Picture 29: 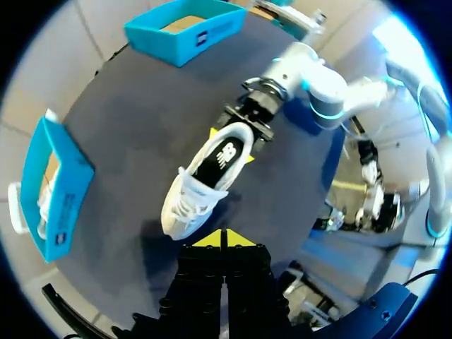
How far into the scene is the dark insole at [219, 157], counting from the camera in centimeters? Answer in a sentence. The depth of the dark insole at [219, 157] is 33.4 cm.
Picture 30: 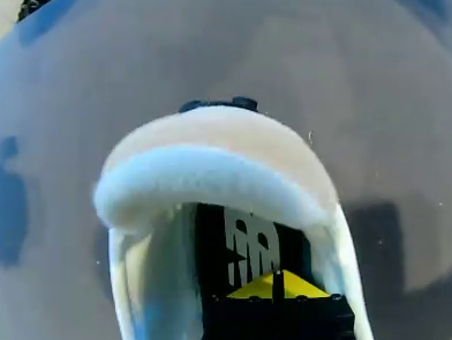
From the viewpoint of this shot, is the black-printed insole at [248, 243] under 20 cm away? yes
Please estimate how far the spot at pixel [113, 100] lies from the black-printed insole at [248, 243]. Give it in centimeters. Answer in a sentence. The estimated distance from the black-printed insole at [248, 243] to the spot at pixel [113, 100] is 14.7 cm.
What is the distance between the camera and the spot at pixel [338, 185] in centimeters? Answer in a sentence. The spot at pixel [338, 185] is at a depth of 14.8 cm.
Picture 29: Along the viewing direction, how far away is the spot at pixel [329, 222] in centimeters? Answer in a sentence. In camera coordinates, the spot at pixel [329, 222] has a depth of 86.9 cm.
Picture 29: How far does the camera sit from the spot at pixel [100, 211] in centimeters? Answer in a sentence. Along the camera's viewing axis, the spot at pixel [100, 211] is 30.4 cm out.
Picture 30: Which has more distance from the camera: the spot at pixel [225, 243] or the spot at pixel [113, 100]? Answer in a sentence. Of the spot at pixel [113, 100] and the spot at pixel [225, 243], the camera is farther from the spot at pixel [113, 100].
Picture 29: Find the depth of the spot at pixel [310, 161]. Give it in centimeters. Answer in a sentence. The camera is separated from the spot at pixel [310, 161] by 41.8 cm.
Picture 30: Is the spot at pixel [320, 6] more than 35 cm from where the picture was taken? no
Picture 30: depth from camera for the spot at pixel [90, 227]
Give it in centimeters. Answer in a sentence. The range from the camera to the spot at pixel [90, 227] is 16.5 cm.
